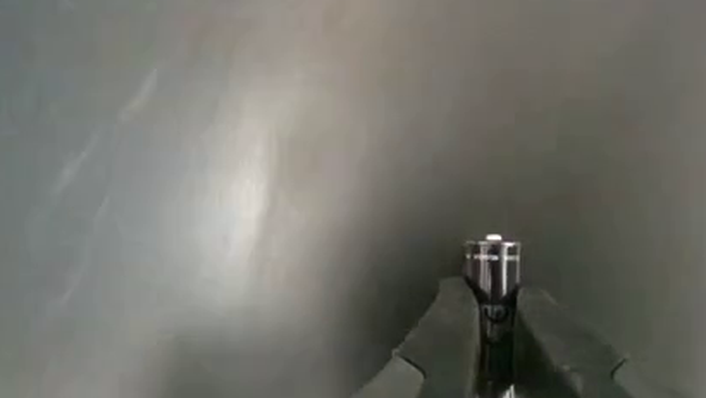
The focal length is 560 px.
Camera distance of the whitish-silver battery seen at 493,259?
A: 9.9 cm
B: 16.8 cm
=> A: 9.9 cm
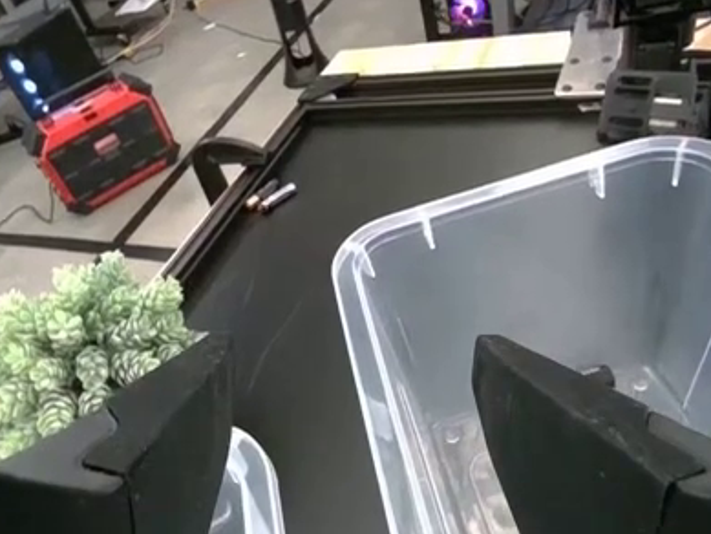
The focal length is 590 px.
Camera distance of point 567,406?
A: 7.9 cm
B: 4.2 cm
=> A: 7.9 cm
